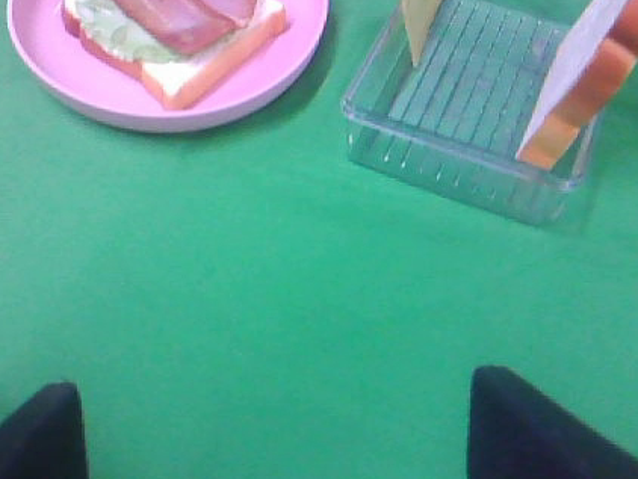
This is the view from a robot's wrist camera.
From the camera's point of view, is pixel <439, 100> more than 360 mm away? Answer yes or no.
Yes.

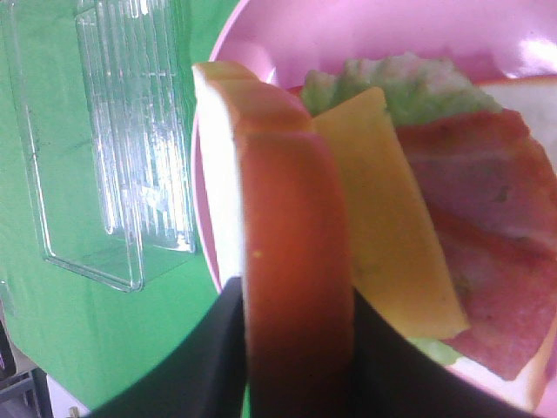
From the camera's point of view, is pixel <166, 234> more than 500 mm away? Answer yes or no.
No.

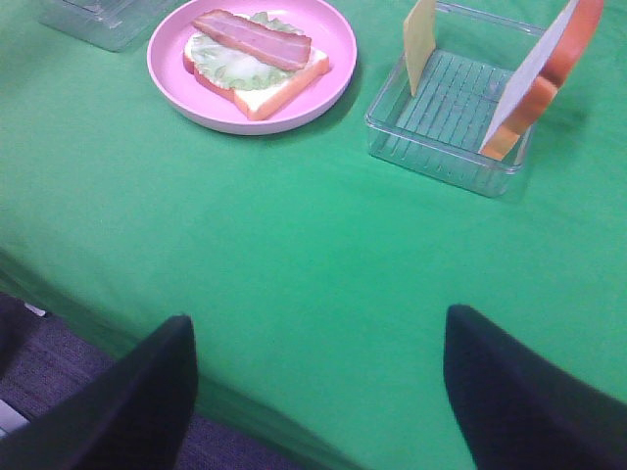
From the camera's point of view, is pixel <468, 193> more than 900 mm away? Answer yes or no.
No.

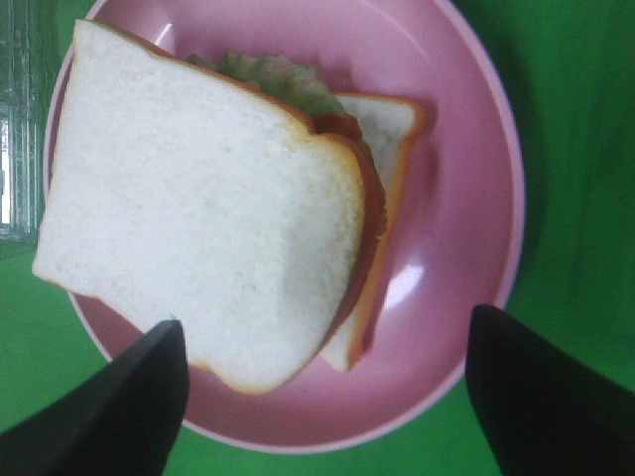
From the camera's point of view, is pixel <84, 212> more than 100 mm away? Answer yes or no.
Yes.

